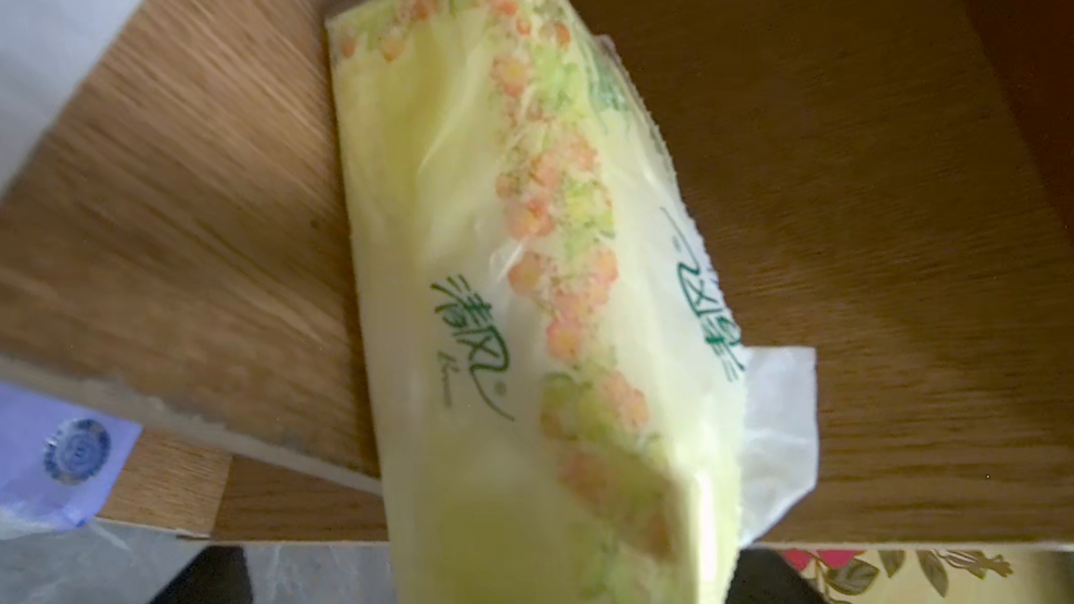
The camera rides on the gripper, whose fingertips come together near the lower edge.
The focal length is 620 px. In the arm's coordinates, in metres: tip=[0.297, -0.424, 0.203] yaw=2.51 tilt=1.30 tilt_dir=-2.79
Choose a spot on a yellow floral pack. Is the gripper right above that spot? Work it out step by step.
Yellow floral pack: pixel (551, 337)
Spot straight below the gripper: (478, 583)
Gap right in the picture ≈ -0.009 m, ignoring height (the point only appears right of the landing spot because of the viewpoint)
Gap up in the picture ≈ 0.032 m
Picture right, in the arm's axes = (cos(yaw), sin(yaw)) = (cos(2.51), sin(2.51)) = (-0.807, 0.590)
Picture up, in the arm's axes = (-sin(yaw), cos(yaw)) = (-0.590, -0.807)
Move = gap right × picture right + gap up × picture up = -0.009 × (-0.807, 0.590) + 0.032 × (-0.590, -0.807) = (-0.012, -0.031) m
Target = tip + move = (0.297, -0.424) + (-0.012, -0.031) = (0.285, -0.455) m
Length of the move = √((-0.012)² + (-0.031)²) = 0.033 m
Lined up (within 0.02 m)? 0.033 ≥ 0.02, so no
